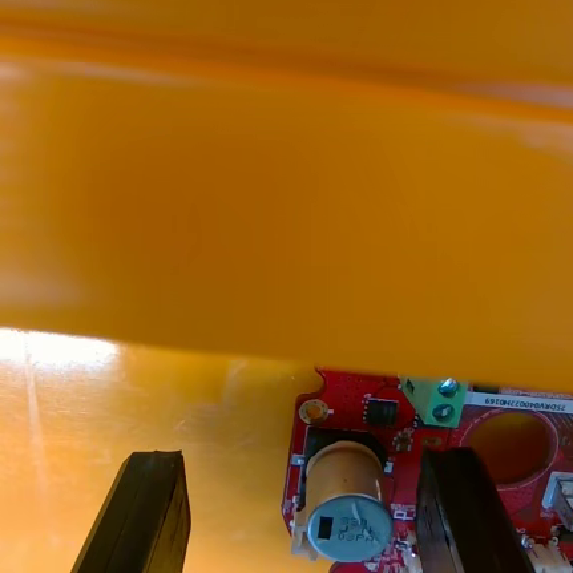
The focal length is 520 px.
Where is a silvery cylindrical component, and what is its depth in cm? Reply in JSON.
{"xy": [344, 496], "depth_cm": 9.4}
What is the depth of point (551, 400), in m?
0.11
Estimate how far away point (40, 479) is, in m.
0.13
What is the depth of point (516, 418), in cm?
10.9
